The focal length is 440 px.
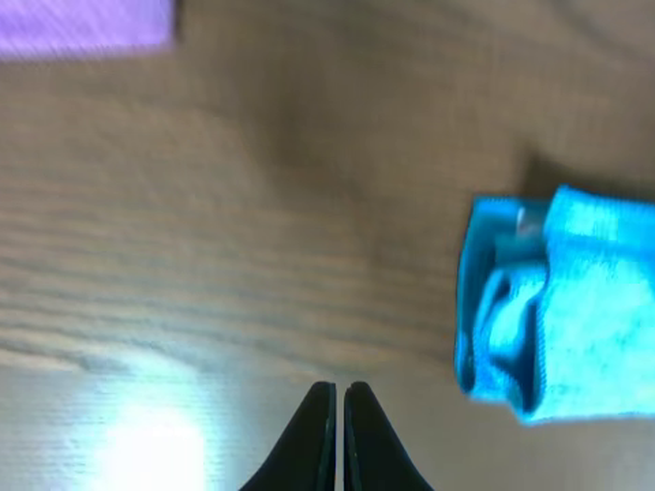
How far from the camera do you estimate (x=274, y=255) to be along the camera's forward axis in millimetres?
255

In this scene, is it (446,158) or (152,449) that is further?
(446,158)

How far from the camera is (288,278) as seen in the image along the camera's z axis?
10.07 inches

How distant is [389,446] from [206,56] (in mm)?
239

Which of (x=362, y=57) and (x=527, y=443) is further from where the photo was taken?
(x=527, y=443)

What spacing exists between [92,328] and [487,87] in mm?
271

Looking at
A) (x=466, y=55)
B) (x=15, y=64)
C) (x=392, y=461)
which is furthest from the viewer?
(x=466, y=55)

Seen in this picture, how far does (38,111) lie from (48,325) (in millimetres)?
112

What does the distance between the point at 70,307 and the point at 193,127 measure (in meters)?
0.116

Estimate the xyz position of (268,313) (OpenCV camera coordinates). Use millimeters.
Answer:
(-34, 39, 254)

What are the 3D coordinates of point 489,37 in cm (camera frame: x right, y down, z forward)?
(10.2, -13.2, 27.7)

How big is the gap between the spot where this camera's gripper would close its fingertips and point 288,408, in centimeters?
17.4

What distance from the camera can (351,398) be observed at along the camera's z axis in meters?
0.084

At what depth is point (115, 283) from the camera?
0.787 feet

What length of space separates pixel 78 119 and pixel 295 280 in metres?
0.144

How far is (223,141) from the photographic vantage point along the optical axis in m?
0.249

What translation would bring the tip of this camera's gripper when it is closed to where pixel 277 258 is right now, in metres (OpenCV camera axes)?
(-0.030, -0.026, 0.159)

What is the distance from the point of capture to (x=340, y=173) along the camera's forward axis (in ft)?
0.855

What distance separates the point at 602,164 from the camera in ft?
0.955

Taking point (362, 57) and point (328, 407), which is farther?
point (362, 57)

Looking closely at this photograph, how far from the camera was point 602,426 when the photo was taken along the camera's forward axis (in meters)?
0.293

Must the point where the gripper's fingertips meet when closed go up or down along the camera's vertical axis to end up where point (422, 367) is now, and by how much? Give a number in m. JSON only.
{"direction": "down", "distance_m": 0.041}

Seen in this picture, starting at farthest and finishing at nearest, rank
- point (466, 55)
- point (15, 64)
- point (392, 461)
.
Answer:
point (466, 55), point (15, 64), point (392, 461)

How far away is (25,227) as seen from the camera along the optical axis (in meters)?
0.232

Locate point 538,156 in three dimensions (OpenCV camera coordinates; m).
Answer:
(0.137, -0.058, 0.283)

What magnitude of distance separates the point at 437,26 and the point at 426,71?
1.16 inches

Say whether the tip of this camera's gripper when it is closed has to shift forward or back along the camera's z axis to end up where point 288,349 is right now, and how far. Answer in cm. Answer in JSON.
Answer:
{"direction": "forward", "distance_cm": 16.1}
